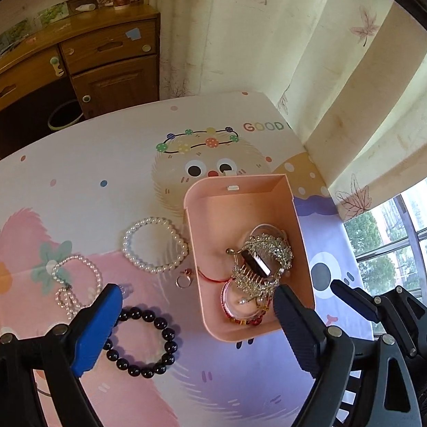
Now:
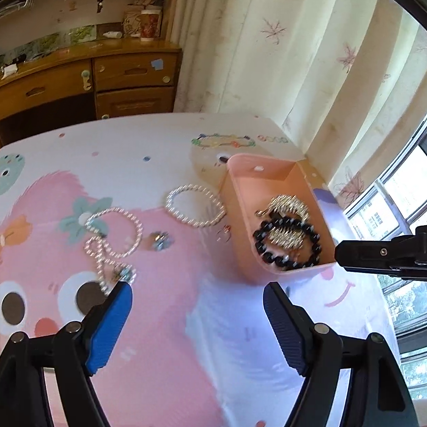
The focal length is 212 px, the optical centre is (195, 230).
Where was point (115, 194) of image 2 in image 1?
[74, 237]
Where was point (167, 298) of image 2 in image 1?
[129, 346]
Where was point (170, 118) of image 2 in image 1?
[136, 114]
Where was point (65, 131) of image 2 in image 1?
[26, 153]
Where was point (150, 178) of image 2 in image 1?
[107, 211]
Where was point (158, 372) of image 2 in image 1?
[128, 401]
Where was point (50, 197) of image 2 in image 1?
[19, 242]
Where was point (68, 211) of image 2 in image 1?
[36, 259]
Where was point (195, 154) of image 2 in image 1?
[159, 168]
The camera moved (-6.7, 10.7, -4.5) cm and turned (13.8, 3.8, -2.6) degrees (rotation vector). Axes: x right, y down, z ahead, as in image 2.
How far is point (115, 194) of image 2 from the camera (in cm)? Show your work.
Same point in image 1: (74, 237)
Lens distortion: too large to triangulate
Estimated depth ≈ 27.1 cm
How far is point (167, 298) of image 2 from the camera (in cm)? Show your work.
Same point in image 1: (129, 346)
Lens distortion: too large to triangulate
Estimated depth ≈ 21.4 cm
